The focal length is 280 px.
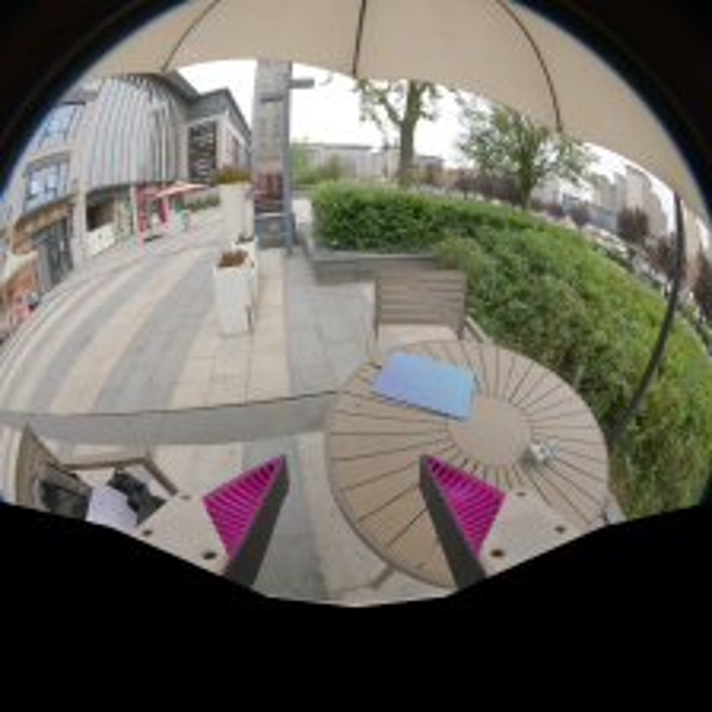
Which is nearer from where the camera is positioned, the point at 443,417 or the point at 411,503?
the point at 411,503

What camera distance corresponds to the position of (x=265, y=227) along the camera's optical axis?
4.88 metres

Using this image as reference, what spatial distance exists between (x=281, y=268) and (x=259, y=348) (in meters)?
2.24

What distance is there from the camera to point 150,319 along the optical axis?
2.58 meters

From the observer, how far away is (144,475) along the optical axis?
1142 mm

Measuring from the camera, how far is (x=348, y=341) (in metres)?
2.38

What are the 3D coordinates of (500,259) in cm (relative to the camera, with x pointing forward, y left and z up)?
(264.9, -159.5, 105.8)

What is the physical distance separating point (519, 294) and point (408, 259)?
1.50 metres

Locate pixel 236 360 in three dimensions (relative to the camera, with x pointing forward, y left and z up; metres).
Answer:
(2.087, 0.955, -0.047)

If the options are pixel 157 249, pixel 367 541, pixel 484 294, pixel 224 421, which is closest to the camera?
pixel 367 541

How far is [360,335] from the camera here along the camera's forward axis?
2464 mm

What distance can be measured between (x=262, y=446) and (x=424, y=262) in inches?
116.23

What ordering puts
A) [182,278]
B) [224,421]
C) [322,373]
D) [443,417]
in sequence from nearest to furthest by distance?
[443,417] → [224,421] → [322,373] → [182,278]

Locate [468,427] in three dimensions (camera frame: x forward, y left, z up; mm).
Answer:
(628, -276, -178)

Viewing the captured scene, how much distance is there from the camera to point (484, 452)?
0.56 m

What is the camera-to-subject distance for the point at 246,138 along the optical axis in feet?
21.63

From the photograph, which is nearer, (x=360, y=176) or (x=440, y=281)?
(x=440, y=281)

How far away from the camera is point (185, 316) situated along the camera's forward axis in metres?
2.64

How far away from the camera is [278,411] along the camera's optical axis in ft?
5.54

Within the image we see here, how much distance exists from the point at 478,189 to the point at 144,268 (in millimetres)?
7665

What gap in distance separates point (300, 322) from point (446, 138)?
5353 millimetres

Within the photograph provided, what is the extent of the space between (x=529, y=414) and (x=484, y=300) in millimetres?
2134

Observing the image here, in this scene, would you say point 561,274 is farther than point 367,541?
Yes
